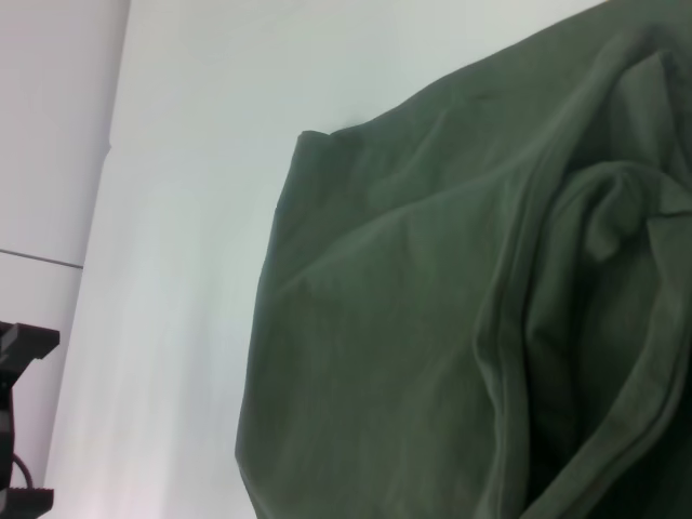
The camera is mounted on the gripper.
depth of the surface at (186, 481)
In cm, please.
~49.5 cm
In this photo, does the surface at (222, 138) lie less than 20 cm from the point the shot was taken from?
nope
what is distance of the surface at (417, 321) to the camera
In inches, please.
~12.7 in
